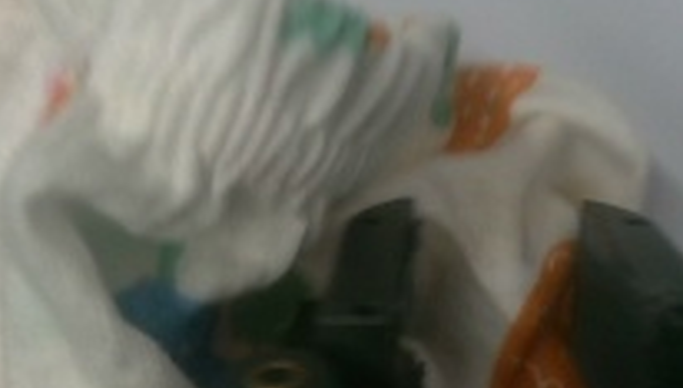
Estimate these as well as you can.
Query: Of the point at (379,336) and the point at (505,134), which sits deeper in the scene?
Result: The point at (505,134).
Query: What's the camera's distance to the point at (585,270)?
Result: 8.8 centimeters.
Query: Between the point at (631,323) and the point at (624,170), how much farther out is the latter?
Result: 2.9 centimeters.
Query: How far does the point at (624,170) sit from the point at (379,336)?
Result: 5.1 centimeters.
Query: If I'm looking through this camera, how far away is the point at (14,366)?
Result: 9.3 centimeters.
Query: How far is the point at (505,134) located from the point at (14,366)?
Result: 7.3 centimeters.
